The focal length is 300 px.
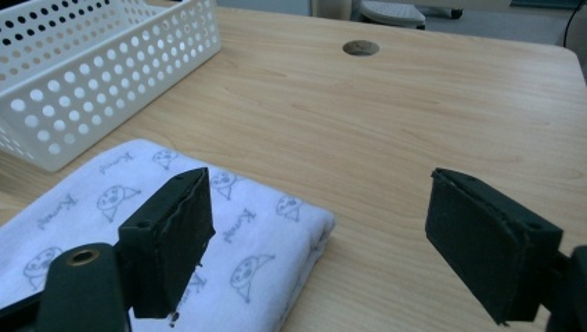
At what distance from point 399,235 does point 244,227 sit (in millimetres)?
106

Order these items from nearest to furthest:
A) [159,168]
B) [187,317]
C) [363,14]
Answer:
1. [187,317]
2. [159,168]
3. [363,14]

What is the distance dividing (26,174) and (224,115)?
0.189m

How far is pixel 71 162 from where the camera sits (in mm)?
283

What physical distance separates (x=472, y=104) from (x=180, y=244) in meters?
0.324

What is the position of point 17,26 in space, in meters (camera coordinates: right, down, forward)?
(-0.339, -0.171, 0.369)

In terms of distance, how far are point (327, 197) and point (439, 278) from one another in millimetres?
93

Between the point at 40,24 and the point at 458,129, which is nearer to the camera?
the point at 458,129

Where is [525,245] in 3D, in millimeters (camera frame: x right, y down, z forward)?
(48, 16, 61)

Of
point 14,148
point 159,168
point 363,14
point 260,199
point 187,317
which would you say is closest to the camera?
point 187,317

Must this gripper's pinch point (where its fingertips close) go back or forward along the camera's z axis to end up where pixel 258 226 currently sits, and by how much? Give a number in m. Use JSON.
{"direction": "forward", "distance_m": 0.078}

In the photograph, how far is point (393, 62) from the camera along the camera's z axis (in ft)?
1.228

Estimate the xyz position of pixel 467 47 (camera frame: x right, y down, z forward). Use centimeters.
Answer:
(22.8, -15.5, 39.1)

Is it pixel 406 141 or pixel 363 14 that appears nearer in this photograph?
pixel 406 141

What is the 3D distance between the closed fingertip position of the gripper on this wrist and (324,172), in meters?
0.142

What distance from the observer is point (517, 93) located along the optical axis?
315 mm

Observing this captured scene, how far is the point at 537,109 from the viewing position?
29.3 centimetres

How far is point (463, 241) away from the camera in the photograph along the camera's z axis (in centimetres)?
7.9

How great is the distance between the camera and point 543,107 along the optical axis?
296 millimetres

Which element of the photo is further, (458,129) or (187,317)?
(458,129)

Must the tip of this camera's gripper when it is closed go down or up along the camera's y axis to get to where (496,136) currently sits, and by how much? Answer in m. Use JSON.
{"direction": "up", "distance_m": 0.033}

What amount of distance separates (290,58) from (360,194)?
23.9 centimetres

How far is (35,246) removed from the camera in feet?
0.623

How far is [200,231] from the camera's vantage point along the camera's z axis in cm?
8.6

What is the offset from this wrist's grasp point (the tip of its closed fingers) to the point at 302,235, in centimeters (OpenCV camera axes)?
(-0.3, 3.3, 5.8)

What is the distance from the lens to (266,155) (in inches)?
10.71

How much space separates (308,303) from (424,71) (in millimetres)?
303
